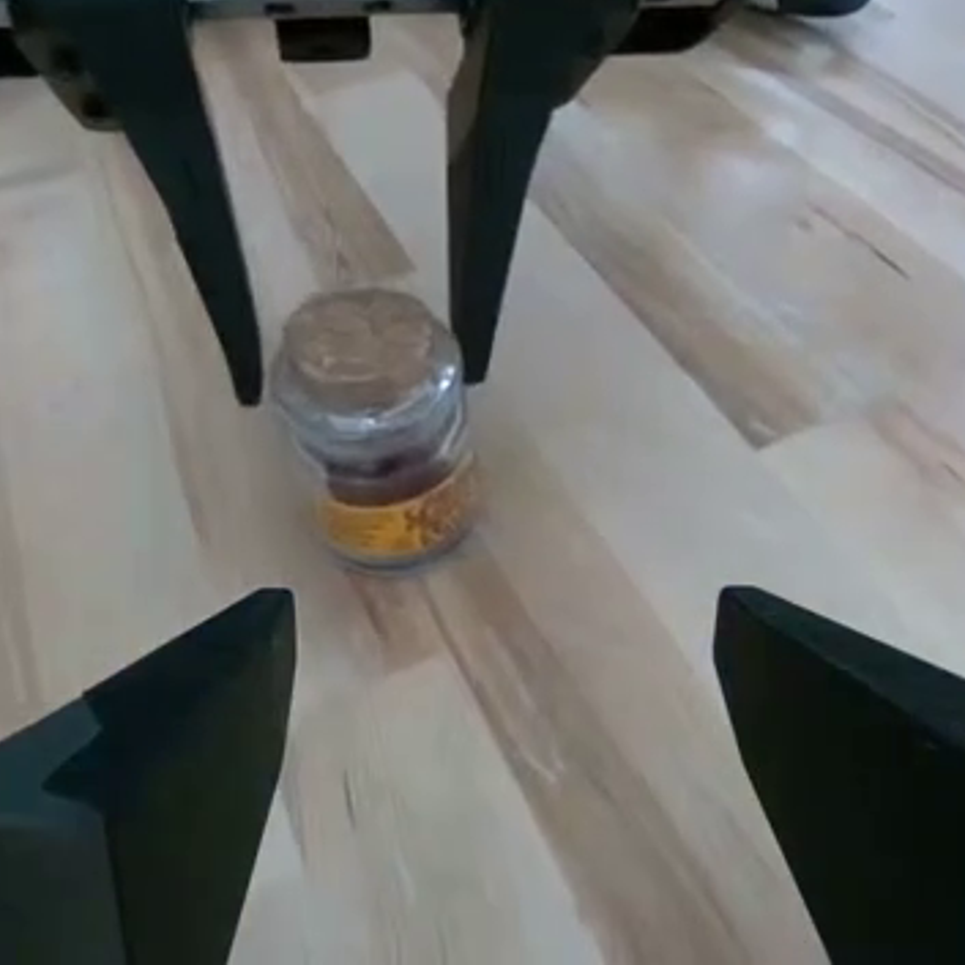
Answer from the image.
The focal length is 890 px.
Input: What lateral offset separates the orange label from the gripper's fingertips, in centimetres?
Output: 1.8 cm to the left.
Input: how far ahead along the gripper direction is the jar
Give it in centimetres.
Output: 7.6 cm.
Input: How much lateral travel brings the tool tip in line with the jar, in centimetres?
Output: 2.4 cm to the left.
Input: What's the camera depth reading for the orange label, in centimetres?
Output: 19.6 cm.
